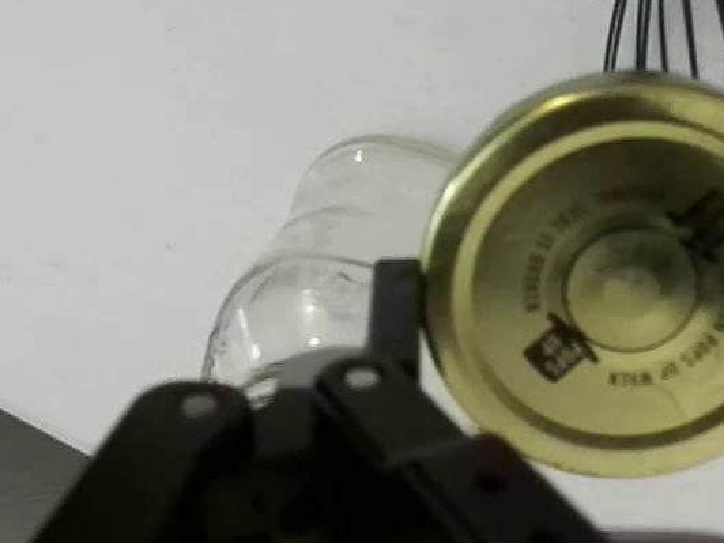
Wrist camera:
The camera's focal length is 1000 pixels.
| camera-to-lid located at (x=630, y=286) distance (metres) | 0.153 |
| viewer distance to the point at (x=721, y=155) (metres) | 0.145 |
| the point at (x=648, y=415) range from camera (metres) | 0.157 |
